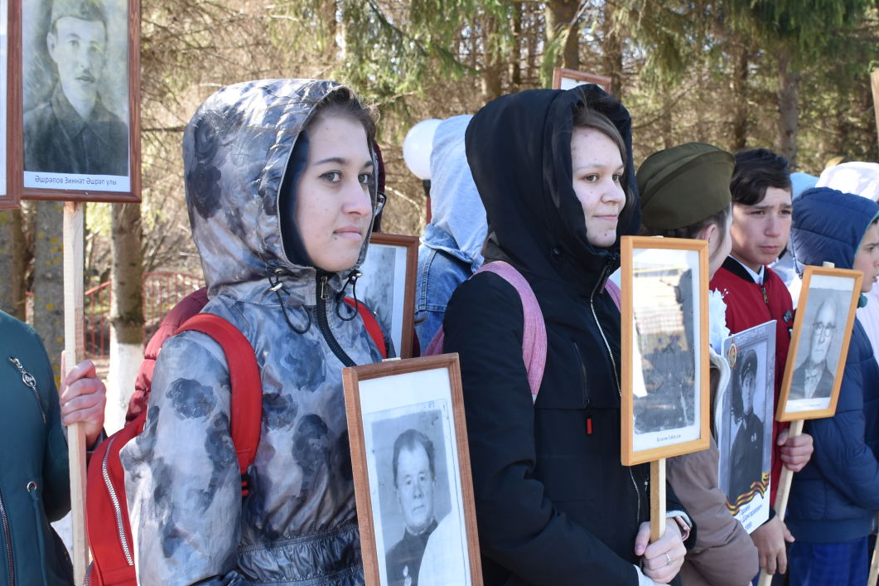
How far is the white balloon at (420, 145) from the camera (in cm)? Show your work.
Opposite edges: (430, 118), (420, 180)
Actual size ≈ 24.8 cm
Size in the image = √((430 − 420)² + (180 − 118)²) = 63 px
Focal length ≈ 1110 px
Depth = focal length × actual size / size in the image = 1110 × 24.8 / 63 = 437.0 cm
